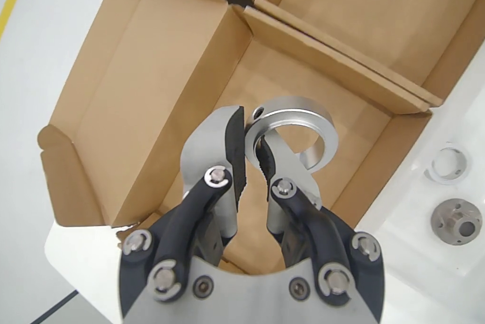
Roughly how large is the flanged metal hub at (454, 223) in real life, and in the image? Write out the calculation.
Physical size ≈ 5.6 cm
Edge pixels: (445, 243), (466, 200)
Apparent size = √((466 - 445)² + (243 - 200)²) = 48 px
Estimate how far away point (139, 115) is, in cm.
28.8
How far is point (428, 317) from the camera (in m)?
0.269
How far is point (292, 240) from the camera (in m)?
0.080
